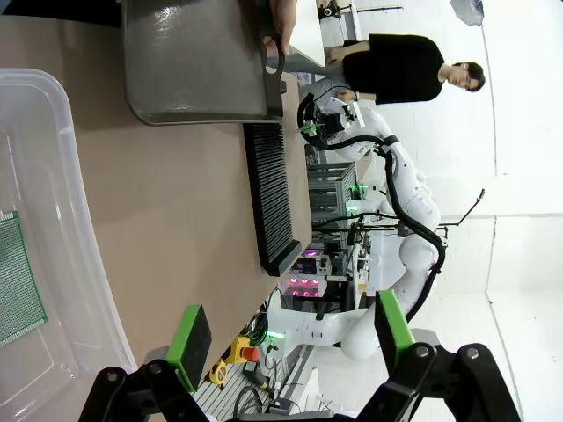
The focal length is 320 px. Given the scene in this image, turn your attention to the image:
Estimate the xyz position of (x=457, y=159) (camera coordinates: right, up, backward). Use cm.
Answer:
(244.0, 77.9, -391.8)

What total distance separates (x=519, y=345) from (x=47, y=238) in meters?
4.624

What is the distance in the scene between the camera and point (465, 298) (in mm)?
4301

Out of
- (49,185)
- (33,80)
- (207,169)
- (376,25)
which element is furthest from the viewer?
(376,25)

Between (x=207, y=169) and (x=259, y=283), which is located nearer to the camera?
(x=207, y=169)

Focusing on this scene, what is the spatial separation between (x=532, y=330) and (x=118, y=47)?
195.86 inches

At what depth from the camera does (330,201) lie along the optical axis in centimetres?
292.9

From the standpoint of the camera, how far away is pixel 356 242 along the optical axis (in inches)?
111.23

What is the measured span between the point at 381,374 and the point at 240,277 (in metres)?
3.327

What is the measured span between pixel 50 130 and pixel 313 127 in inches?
28.08

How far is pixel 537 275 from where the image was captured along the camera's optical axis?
382.4cm

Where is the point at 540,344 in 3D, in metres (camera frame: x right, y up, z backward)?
(3.387, -1.682, -2.927)

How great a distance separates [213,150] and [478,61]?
440.3cm

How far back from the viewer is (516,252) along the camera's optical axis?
3.898 m

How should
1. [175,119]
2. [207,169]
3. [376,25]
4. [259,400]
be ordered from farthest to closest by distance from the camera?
1. [376,25]
2. [259,400]
3. [207,169]
4. [175,119]

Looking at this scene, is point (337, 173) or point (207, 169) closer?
point (207, 169)

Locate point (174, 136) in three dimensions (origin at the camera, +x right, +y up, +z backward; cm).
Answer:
(-17.1, 12.6, -47.9)

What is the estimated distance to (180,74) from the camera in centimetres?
37.0

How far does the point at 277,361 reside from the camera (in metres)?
1.119

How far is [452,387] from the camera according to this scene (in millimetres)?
100

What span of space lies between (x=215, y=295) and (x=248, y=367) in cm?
47.6

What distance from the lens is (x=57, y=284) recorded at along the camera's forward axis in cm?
27.0

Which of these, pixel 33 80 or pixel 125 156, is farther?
pixel 125 156
